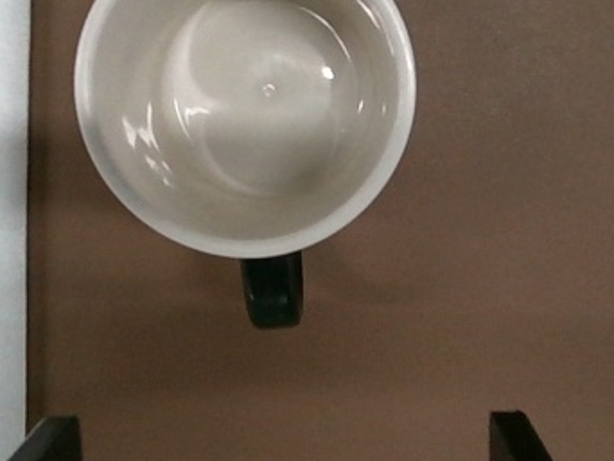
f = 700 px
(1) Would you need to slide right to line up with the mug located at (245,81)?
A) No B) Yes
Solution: A) No
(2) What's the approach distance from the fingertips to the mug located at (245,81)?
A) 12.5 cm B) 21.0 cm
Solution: A) 12.5 cm
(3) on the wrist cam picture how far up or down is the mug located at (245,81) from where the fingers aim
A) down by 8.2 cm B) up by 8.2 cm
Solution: B) up by 8.2 cm
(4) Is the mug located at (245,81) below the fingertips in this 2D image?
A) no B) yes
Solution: A) no
